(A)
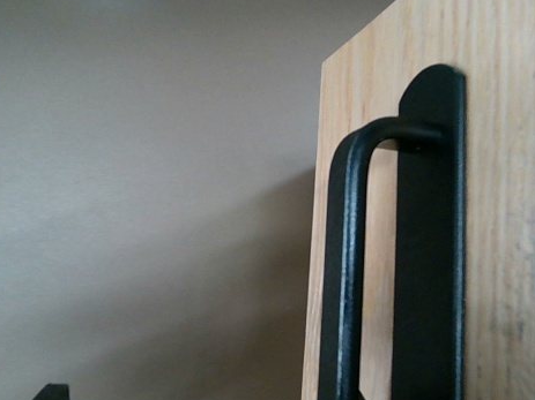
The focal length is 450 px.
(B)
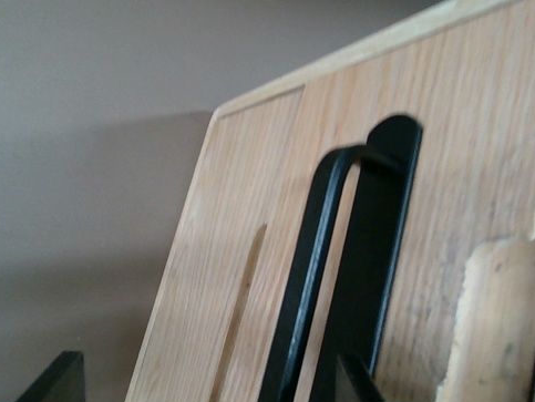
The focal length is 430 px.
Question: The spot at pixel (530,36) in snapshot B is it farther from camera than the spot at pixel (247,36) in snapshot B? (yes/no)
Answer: No.

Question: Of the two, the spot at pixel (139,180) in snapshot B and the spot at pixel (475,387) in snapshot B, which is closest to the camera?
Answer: The spot at pixel (475,387) in snapshot B.

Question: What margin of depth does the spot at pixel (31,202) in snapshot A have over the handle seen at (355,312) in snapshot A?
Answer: 21.0 cm.

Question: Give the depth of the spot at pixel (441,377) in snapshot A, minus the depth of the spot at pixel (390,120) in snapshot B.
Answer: -4.8 cm.

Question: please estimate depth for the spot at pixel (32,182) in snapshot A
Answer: 33.7 cm.

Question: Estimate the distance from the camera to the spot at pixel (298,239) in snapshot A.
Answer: 40.9 cm.

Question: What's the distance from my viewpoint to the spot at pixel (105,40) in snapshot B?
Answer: 37.0 cm.

